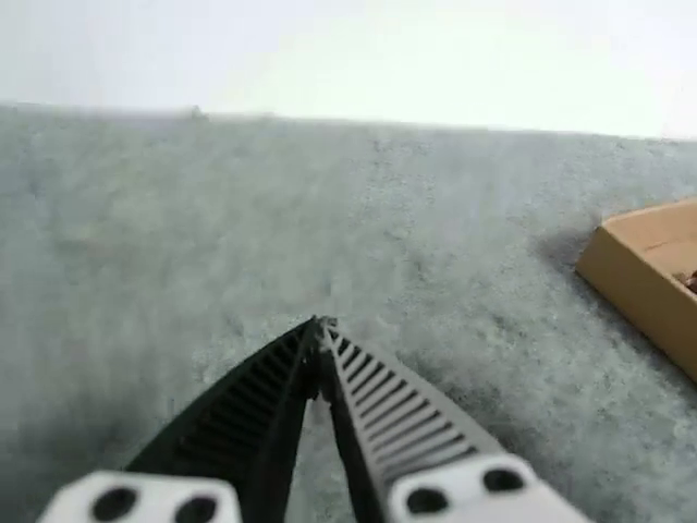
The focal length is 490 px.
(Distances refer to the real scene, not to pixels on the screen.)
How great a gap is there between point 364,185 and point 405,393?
0.952 feet

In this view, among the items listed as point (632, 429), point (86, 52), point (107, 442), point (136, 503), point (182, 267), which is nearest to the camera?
point (136, 503)

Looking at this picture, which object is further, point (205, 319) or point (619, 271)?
point (619, 271)

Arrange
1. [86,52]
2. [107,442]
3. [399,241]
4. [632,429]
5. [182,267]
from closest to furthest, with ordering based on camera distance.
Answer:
[107,442] < [632,429] < [182,267] < [399,241] < [86,52]

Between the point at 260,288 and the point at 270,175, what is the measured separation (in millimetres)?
119

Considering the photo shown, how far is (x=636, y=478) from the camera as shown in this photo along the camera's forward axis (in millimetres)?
219

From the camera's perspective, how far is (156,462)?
0.264 ft

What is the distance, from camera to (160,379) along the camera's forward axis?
22.6 centimetres

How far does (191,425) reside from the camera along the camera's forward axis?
3.57 inches

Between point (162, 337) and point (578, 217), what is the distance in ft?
1.025

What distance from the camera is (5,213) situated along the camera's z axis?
0.298 m

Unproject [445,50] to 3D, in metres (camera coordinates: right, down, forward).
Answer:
(0.084, -0.182, 0.423)

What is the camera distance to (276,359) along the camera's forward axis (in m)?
0.115

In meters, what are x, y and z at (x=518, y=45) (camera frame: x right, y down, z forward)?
(0.149, -0.190, 0.431)

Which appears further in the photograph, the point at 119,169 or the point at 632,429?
the point at 119,169

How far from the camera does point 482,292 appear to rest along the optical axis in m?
0.301

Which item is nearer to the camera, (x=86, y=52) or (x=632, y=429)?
(x=632, y=429)

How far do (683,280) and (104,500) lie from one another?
1.222 feet

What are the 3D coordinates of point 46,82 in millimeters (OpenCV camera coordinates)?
(-239, -142, 388)

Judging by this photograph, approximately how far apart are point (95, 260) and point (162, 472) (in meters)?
0.233

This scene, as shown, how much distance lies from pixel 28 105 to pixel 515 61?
0.413 metres

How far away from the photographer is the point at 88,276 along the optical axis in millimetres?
268

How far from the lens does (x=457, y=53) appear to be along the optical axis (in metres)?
0.427
